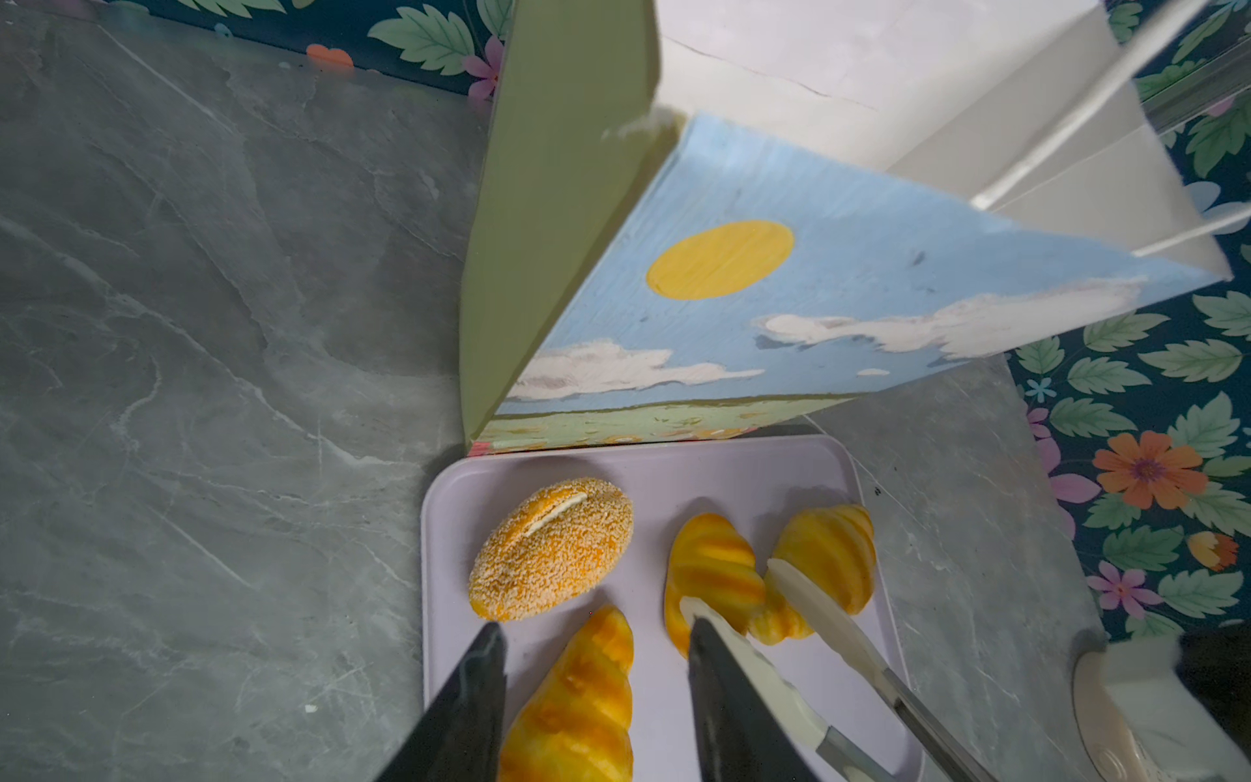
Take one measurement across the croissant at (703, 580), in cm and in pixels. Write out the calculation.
Actual span ≈ 6.7 cm
Edge pixels: (665, 597), (754, 559)
Span in pixels = √((754 − 665)² + (597 − 559)²) = 97 px
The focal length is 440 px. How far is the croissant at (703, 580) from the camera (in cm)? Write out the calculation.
Distance from the camera = focal length × actual span ÷ span in pixels = 440 × 6.7 ÷ 97 = 30.4 cm
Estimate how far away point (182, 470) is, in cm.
23.7
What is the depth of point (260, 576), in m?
0.238
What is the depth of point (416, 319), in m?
0.307
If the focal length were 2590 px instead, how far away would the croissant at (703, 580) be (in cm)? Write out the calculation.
Distance from the camera = focal length × actual span ÷ span in pixels = 2590 × 6.7 ÷ 97 = 178.9 cm
